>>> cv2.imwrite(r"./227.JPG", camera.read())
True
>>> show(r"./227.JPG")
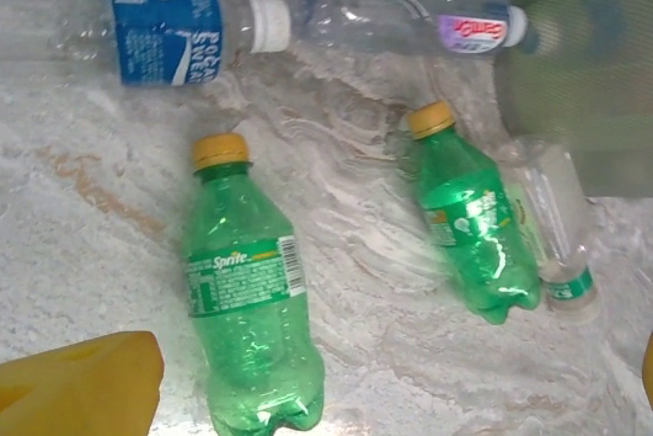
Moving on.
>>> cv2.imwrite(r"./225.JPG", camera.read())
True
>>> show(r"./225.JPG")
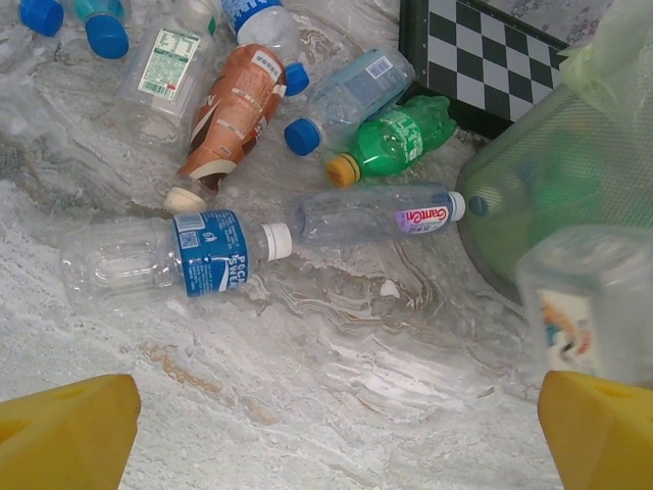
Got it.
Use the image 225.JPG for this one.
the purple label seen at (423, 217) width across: 1 inch
